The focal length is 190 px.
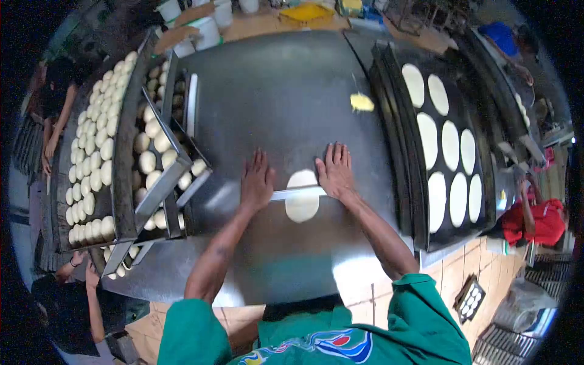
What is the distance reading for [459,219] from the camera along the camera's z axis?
40.9 cm

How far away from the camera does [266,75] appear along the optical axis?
56.6cm

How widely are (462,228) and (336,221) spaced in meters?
0.443

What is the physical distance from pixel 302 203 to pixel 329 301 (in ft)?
1.029

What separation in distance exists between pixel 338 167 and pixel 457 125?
1.578 feet

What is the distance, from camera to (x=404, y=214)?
0.451m

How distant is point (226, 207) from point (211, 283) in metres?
0.263

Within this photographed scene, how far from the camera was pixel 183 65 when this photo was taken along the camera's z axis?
1.917 ft

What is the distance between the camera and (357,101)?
21.03 inches

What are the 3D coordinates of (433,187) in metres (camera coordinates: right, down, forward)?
(0.371, -0.006, 0.405)

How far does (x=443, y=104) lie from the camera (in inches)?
16.96

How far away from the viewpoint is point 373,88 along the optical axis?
20.92 inches

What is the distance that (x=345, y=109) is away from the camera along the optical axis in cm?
53.4

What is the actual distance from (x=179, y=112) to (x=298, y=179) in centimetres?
43.2

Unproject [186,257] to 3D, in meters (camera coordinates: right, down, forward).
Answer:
(-0.334, 0.208, 0.479)

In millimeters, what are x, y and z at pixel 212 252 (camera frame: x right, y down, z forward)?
(-163, 124, 329)

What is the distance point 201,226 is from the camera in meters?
0.504

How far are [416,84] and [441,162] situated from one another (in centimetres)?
25.7
